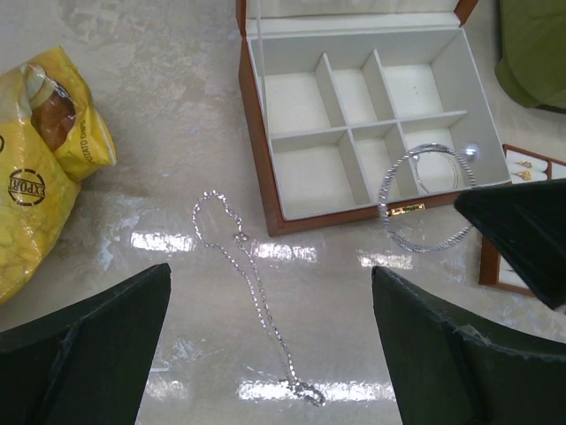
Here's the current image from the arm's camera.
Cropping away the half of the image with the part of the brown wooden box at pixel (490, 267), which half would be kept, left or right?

Left.

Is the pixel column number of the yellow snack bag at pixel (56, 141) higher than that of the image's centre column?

No.

